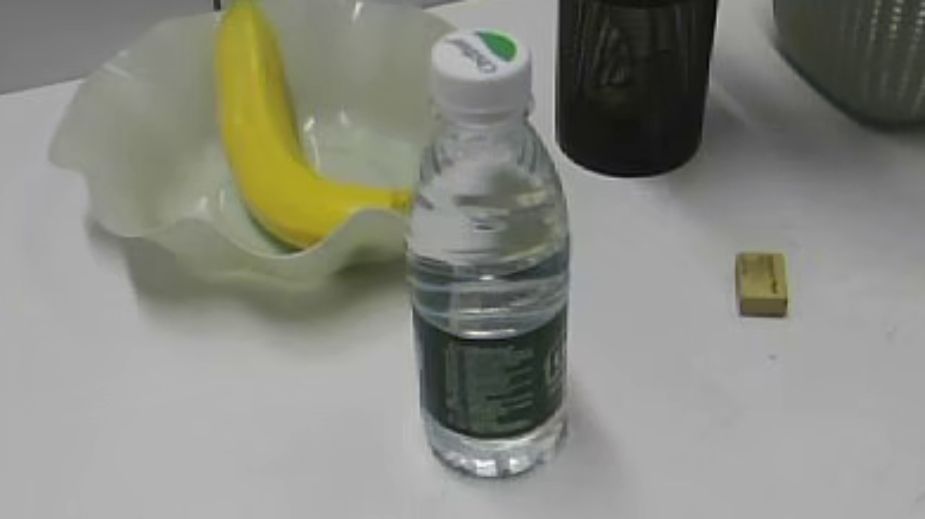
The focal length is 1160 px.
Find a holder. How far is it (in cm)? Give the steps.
Position in the image: (636, 50)
Endpoints: (556, 47), (712, 47)
Apparent span = 712 - 556 = 156 px
Real span ≈ 7.6 cm
Depth = focal length × real span / apparent span = 1160 × 7.6 / 156 = 56.5 cm
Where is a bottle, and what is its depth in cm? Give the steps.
Position in the image: (489, 287)
Endpoints: (406, 253), (570, 253)
Apparent span = 570 - 406 = 164 px
Real span ≈ 5.5 cm
Depth = focal length × real span / apparent span = 1160 × 5.5 / 164 = 38.9 cm
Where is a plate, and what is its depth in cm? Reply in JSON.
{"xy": [150, 145], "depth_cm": 58.2}
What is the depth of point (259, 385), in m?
0.495
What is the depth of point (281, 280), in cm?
52.2
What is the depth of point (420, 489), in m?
0.454
